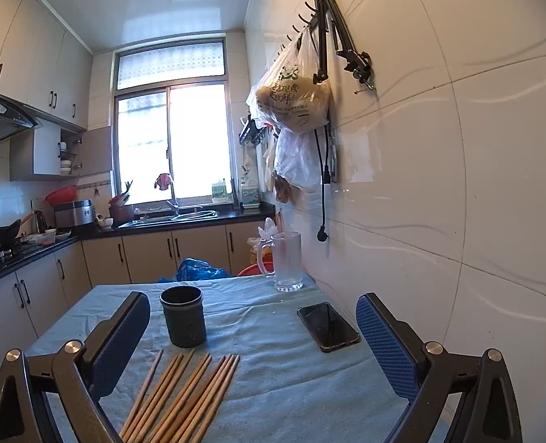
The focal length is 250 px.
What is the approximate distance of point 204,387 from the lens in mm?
303

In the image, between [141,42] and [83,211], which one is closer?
[83,211]

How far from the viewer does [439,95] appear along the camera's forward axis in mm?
321

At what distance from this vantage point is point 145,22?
57.69 inches

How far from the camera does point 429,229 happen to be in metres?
0.41

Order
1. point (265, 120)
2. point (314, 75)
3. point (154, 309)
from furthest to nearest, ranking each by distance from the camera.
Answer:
1. point (265, 120)
2. point (314, 75)
3. point (154, 309)

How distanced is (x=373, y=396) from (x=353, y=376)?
0.175 ft

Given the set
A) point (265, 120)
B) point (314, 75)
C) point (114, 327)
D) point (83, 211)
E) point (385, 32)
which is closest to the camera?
point (114, 327)

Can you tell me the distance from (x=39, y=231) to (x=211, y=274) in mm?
1562

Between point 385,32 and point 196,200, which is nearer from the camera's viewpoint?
point 385,32

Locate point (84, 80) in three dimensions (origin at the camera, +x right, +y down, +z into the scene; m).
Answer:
(-1.725, -1.343, 1.555)

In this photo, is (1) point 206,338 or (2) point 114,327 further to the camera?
(1) point 206,338

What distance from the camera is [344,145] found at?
2.264ft

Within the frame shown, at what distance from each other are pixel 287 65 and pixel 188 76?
186.6 cm

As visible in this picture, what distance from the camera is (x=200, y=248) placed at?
5.308 ft

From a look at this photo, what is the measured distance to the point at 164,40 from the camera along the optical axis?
6.024ft

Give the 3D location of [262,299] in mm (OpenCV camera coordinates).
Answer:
(-24, 197, 609)

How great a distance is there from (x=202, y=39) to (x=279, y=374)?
275.8 cm

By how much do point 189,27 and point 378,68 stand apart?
88.47 inches

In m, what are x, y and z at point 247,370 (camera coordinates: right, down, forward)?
(-0.036, 0.241, 0.353)

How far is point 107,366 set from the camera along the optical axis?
0.06 m

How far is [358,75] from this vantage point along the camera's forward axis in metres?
0.51

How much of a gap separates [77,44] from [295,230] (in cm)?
244.6
